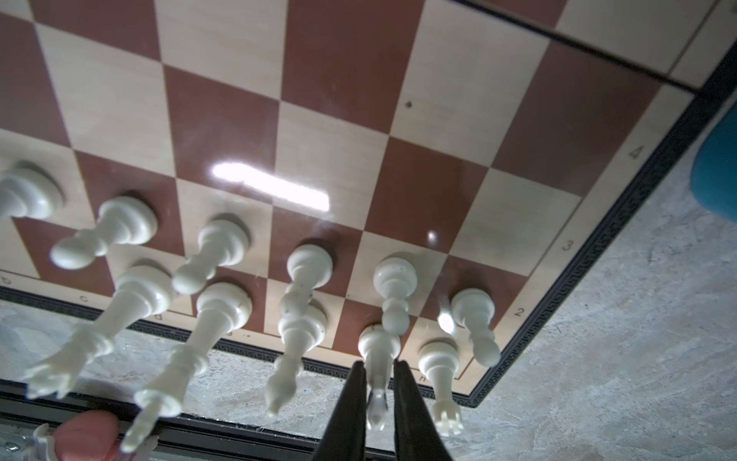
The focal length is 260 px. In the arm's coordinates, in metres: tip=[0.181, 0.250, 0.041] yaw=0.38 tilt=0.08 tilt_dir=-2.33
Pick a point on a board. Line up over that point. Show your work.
Board: pixel (602, 198)
Spot straight below the gripper: (376, 361)
Gap right in the image ≈ 0.068 m
Gap up in the image ≈ 0.059 m
Image right, in the arm's axes = (cos(yaw), sin(yaw)) = (cos(0.38), sin(0.38)) = (0.929, 0.371)
Image up, in the arm's axes = (-sin(yaw), cos(yaw)) = (-0.371, 0.929)
Move = gap right × image right + gap up × image up = 0.068 × (0.929, 0.371) + 0.059 × (-0.371, 0.929) = (0.041, 0.080) m
Goal = tip + move = (0.181, 0.250) + (0.041, 0.080) = (0.222, 0.330) m
Length of the move = √(0.041² + 0.080²) = 0.090 m
Already lined up (within 0.02 m)? 0.090 ≥ 0.02, so no
